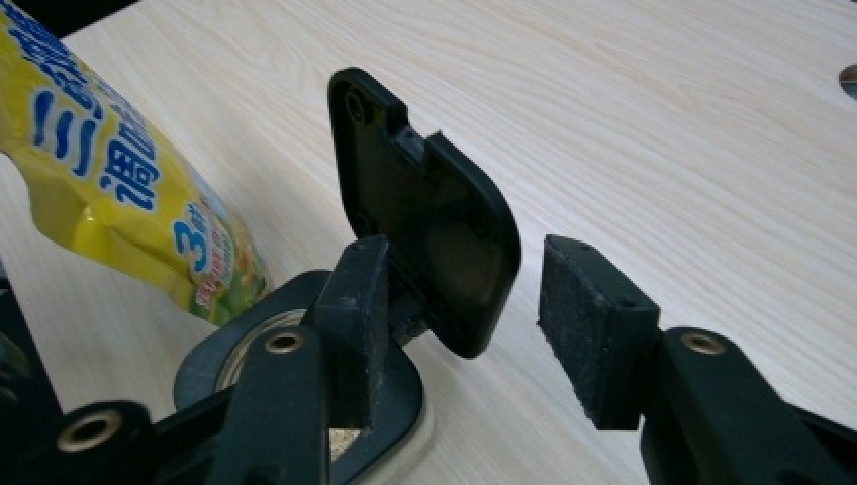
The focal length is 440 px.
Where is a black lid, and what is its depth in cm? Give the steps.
Location: (421, 197)
Endpoints: (330, 88), (501, 306)
Apparent span = √((501 − 330)² + (306 − 88)²) = 277 px
Physical span ≈ 7.4 cm
Depth = focal length × physical span ÷ apparent span = 440 × 7.4 ÷ 277 = 11.8 cm
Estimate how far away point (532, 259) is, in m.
0.26
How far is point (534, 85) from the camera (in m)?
0.33
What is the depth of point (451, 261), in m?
0.11
